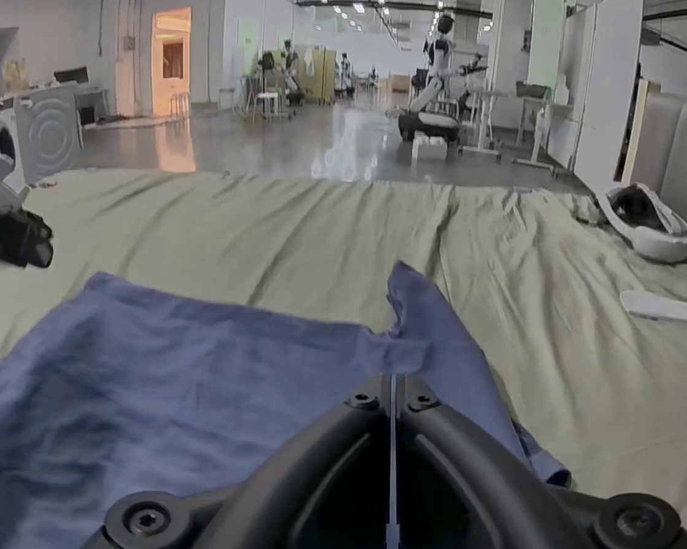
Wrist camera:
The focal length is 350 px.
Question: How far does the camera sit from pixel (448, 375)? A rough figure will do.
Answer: about 0.3 meters

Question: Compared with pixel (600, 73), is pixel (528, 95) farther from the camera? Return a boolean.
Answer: true

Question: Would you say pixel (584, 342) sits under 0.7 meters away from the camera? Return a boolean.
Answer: true

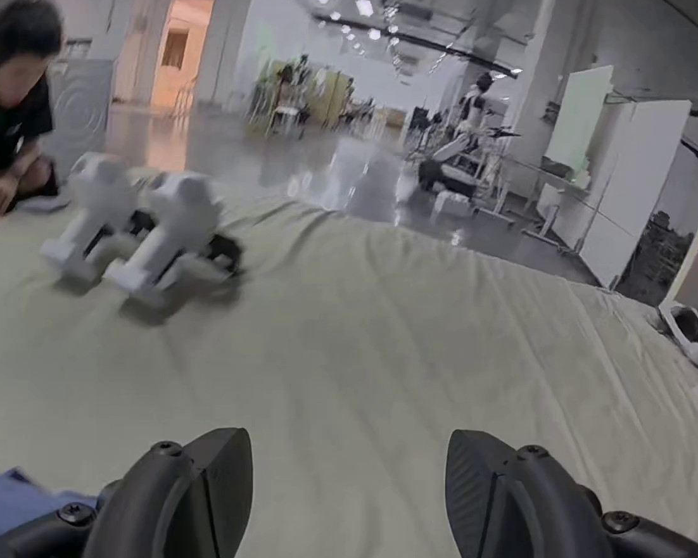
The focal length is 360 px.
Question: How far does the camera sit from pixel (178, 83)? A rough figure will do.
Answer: about 5.8 meters

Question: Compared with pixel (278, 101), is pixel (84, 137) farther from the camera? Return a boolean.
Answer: false

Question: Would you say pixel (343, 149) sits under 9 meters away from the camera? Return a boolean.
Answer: true

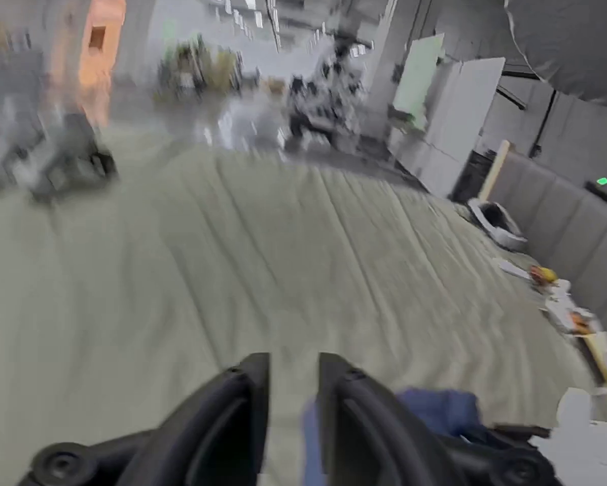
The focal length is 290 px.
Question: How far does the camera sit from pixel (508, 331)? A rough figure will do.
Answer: about 0.5 meters

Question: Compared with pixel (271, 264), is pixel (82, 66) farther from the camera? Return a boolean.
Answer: true

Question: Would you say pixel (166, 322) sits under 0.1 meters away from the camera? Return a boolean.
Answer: false

